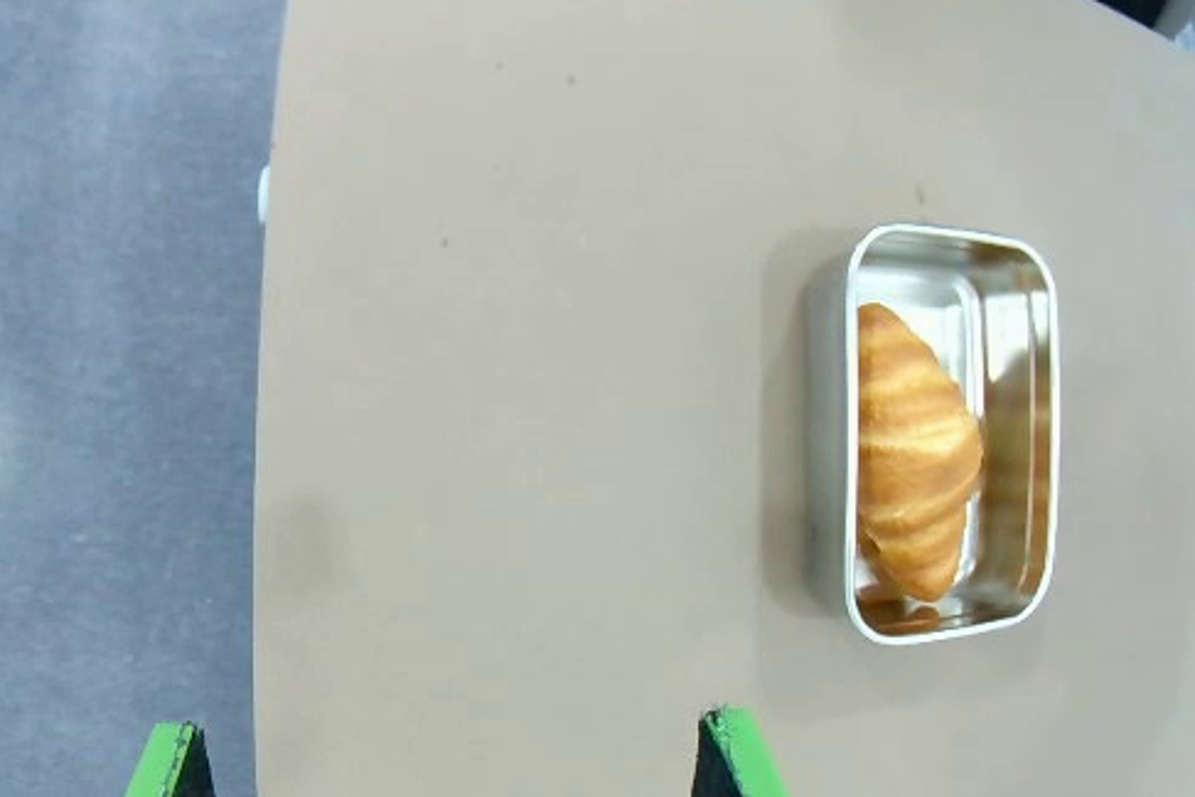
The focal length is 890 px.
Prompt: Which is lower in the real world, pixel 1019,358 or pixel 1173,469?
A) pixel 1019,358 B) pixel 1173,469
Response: B

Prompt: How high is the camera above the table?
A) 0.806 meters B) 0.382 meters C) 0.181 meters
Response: B

